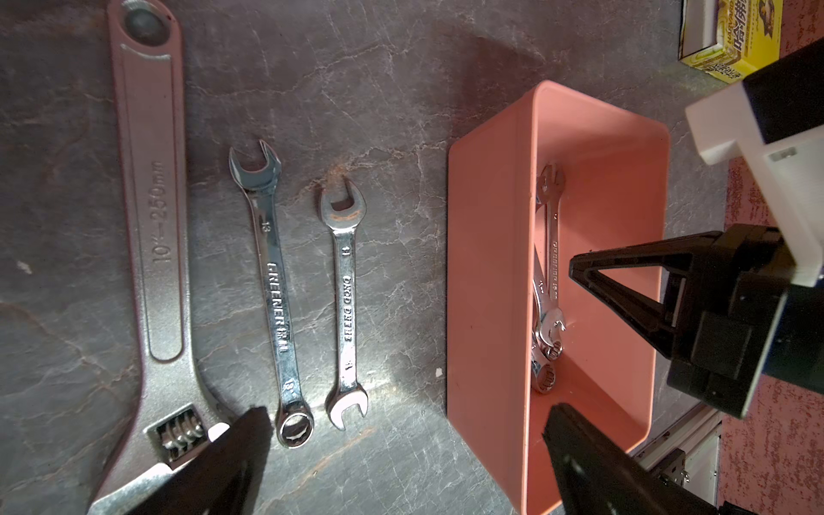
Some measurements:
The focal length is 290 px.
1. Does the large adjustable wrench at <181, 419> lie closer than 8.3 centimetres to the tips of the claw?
No.
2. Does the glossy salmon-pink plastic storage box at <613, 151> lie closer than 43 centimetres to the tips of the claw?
Yes.
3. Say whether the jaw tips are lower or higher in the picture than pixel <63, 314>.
Lower.
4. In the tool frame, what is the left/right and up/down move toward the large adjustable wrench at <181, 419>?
11.4 centimetres to the left, 4.6 centimetres down.
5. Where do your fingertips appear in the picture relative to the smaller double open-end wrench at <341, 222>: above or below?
Below.
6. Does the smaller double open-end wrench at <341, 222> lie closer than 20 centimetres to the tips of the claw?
Yes.
